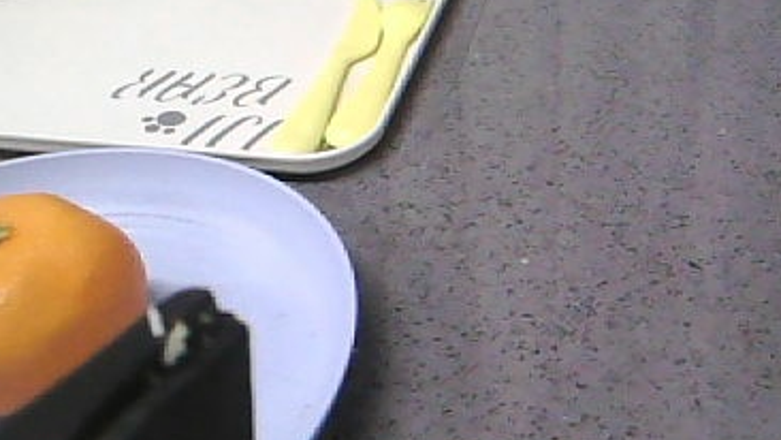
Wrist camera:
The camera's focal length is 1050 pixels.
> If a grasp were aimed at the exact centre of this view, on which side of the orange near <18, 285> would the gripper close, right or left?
right
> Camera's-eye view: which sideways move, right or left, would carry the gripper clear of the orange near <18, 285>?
right
